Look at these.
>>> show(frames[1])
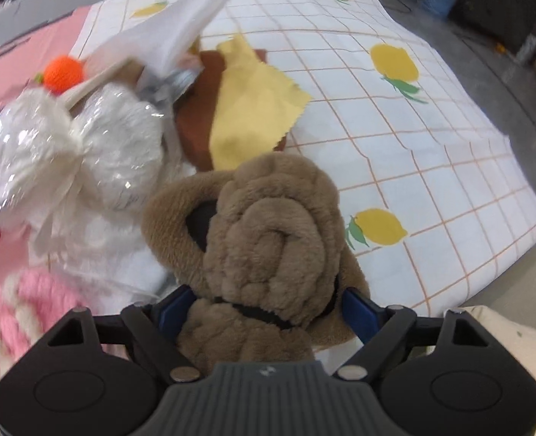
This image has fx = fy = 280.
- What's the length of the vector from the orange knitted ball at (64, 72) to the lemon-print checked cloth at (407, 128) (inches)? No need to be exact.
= 12
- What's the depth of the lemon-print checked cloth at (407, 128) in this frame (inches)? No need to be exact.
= 9
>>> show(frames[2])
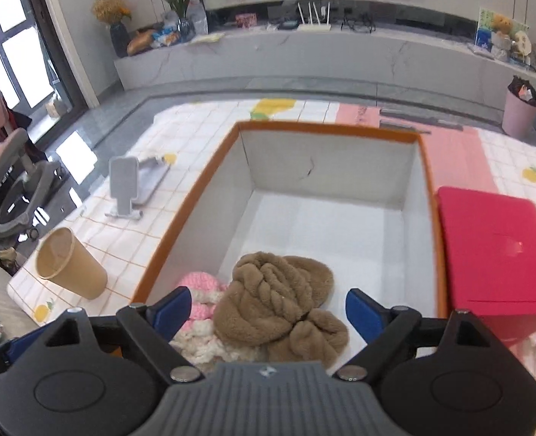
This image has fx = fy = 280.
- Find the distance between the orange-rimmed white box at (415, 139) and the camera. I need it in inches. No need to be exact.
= 10
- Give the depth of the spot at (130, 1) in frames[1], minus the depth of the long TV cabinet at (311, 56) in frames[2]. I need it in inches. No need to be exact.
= -43
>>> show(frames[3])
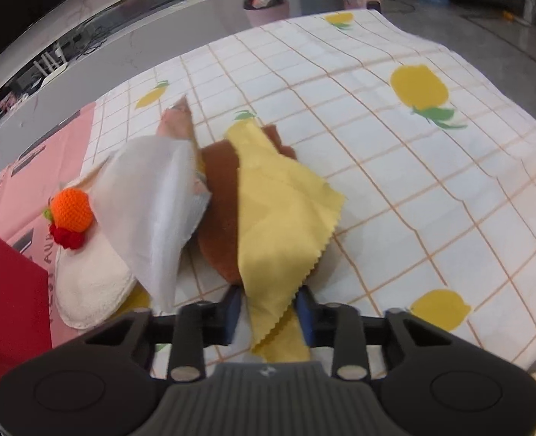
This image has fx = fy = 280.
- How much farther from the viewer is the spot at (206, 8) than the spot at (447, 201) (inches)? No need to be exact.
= 38
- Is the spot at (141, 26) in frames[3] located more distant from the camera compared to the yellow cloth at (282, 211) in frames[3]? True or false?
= True.
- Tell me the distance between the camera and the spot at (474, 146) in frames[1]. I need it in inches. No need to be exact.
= 10
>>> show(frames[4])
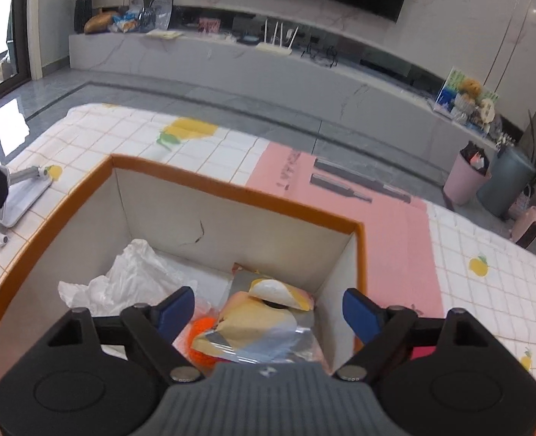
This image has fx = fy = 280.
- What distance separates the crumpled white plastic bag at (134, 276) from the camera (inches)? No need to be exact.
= 7
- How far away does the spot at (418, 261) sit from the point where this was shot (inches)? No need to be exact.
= 13
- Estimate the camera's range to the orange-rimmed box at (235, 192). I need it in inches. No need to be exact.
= 8
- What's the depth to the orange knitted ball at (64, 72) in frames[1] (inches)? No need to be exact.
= 7
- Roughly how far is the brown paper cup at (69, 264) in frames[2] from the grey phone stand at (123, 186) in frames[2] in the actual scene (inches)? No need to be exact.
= 6
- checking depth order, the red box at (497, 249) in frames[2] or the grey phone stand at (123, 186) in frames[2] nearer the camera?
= red box
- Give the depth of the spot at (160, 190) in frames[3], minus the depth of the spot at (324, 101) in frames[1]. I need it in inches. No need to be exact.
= -4
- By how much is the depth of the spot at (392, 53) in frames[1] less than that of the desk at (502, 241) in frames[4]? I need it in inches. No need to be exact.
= 5
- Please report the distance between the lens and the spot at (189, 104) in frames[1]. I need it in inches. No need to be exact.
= 7
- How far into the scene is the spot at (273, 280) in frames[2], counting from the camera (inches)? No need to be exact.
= 9
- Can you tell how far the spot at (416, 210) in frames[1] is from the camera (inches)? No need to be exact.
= 8
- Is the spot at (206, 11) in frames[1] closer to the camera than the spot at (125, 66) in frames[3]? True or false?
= True.
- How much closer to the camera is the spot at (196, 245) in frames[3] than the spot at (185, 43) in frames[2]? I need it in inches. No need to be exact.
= 53
